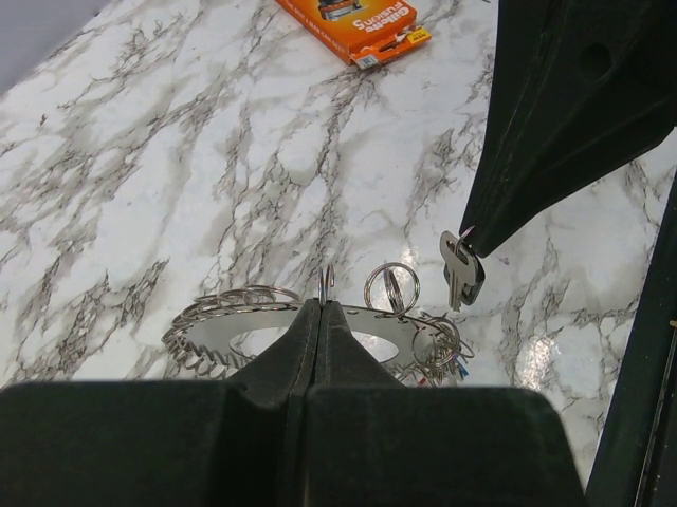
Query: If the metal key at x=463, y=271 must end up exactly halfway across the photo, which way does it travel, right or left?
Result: left
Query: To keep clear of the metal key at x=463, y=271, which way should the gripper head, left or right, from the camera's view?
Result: left
